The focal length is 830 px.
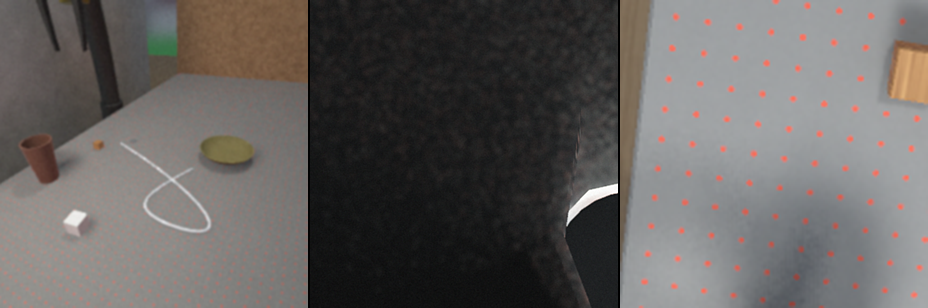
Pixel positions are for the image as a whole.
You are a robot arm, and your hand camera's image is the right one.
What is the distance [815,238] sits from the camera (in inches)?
14.18

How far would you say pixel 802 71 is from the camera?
1.118 ft

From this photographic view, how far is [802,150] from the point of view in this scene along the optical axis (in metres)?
0.350

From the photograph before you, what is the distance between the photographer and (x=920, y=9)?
329 mm
